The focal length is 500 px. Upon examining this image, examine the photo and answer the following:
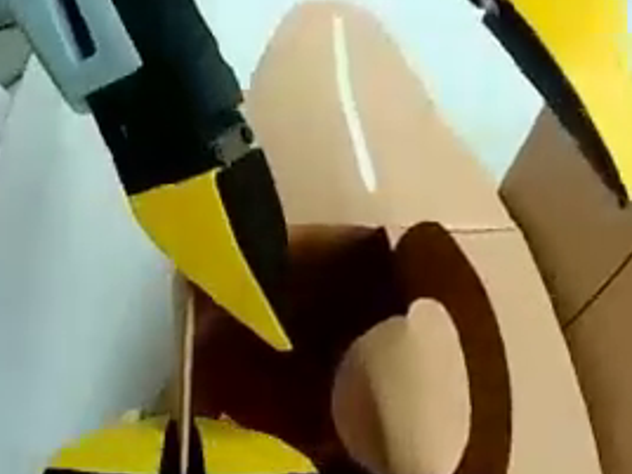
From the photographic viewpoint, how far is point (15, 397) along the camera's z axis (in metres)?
0.15

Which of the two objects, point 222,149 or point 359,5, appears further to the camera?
point 359,5

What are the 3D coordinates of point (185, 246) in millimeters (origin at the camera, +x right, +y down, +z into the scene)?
(-27, 2, 100)

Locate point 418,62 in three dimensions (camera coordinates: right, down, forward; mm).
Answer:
(88, -135, 379)

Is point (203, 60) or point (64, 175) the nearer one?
point (203, 60)

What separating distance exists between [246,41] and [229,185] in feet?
0.94

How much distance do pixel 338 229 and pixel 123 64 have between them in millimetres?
75

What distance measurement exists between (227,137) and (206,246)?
0.02 metres

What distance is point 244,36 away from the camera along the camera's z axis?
0.35 metres

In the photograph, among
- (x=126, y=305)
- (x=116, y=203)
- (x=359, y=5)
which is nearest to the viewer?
(x=126, y=305)

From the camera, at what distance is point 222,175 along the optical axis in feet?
0.30

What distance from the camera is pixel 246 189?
100 millimetres

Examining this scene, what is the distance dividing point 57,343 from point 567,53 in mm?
187

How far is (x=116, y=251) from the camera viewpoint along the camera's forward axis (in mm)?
206

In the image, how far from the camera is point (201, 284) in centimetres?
10.5

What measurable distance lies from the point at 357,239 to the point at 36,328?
12.9 cm

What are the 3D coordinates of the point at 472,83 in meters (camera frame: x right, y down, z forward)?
(0.132, -0.118, 0.378)

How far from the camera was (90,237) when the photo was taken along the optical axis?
0.678ft

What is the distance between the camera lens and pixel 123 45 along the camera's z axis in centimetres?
8.2

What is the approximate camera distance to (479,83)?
15.06 inches

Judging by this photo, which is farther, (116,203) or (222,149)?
(116,203)

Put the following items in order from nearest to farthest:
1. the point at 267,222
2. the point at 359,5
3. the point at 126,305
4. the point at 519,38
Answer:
1. the point at 519,38
2. the point at 267,222
3. the point at 126,305
4. the point at 359,5

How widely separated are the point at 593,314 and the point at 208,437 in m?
0.20
